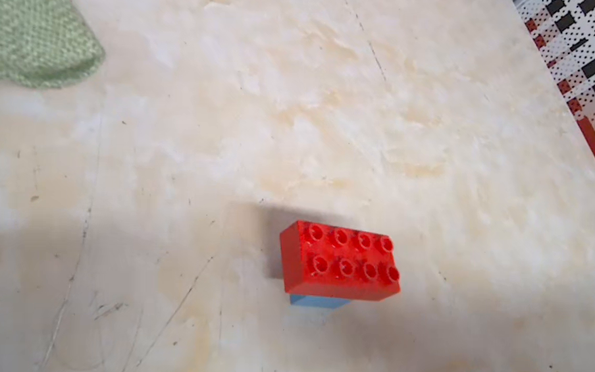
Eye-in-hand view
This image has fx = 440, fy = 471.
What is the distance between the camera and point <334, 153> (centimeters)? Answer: It's 33.2 cm away.
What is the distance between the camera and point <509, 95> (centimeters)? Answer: It's 54.2 cm away.
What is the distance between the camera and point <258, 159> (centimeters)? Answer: It's 28.6 cm away.
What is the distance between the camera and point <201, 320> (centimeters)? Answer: It's 21.7 cm away.
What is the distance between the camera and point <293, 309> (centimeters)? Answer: It's 25.2 cm away.
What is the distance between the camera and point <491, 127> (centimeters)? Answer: It's 48.3 cm away.
